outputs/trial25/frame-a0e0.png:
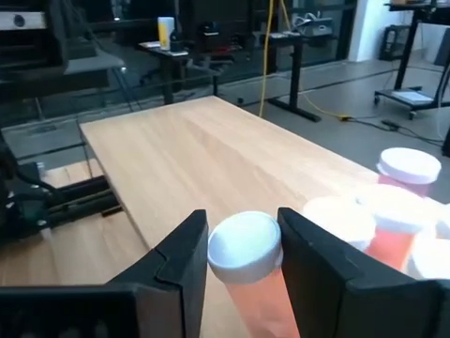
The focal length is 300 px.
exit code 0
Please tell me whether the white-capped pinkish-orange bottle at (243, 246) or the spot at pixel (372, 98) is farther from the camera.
The spot at pixel (372, 98) is further.
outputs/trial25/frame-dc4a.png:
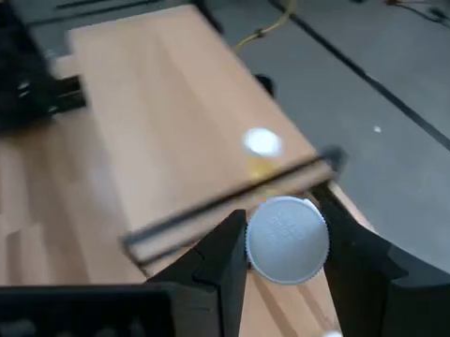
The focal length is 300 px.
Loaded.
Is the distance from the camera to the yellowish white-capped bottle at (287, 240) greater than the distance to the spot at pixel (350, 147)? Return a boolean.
false
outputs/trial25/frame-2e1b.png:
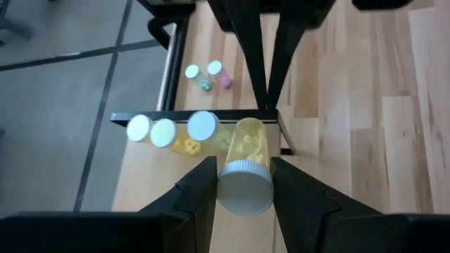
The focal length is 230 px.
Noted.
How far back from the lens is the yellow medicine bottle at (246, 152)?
It's about 0.11 m away.
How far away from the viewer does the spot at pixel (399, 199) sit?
Estimated at 0.30 m.
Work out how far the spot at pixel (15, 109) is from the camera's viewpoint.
The depth is 2.27 m.
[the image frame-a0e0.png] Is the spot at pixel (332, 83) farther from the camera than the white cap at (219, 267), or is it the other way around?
It's the spot at pixel (332, 83).
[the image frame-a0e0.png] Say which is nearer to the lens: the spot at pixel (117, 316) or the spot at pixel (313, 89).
The nearer one is the spot at pixel (117, 316).
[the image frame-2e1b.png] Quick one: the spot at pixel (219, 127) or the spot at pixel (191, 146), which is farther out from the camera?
the spot at pixel (191, 146)
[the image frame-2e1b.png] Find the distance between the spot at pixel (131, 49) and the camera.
Roughly 1.83 m from the viewpoint.
